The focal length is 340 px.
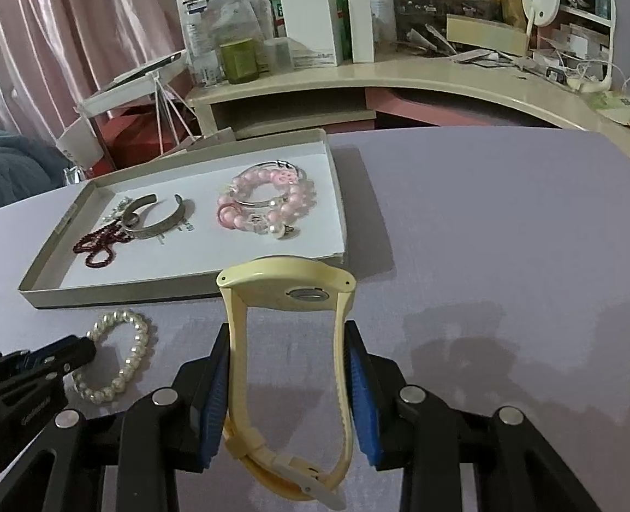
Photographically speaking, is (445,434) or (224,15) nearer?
(445,434)

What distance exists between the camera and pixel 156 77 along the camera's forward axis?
549mm

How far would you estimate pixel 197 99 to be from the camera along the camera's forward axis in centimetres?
61.6

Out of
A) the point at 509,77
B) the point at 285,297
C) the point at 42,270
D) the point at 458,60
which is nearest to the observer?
the point at 285,297

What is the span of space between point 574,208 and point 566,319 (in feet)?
0.438

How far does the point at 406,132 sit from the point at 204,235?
0.256m

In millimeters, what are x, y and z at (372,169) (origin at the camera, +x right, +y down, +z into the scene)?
(57, -84, 318)

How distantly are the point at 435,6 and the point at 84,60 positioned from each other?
108.1 centimetres

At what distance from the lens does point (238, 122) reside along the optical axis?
69.3cm

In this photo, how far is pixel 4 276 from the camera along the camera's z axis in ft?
0.935

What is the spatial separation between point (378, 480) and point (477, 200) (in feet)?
0.761

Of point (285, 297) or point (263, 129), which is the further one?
point (263, 129)

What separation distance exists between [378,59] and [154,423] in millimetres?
815

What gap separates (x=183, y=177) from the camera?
35.7 centimetres

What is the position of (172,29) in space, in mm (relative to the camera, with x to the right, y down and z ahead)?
(-420, -689, 783)

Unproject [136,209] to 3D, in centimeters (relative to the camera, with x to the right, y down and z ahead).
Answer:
(-18.8, -5.0, 31.9)

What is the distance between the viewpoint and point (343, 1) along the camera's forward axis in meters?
0.584

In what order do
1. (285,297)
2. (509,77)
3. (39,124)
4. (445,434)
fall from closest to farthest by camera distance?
(445,434) → (285,297) → (509,77) → (39,124)

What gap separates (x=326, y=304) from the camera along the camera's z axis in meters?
0.116

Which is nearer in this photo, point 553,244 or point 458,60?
point 553,244

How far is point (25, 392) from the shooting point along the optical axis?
4.43 inches

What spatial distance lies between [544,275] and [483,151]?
0.583 ft

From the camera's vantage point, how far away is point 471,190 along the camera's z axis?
0.908 ft
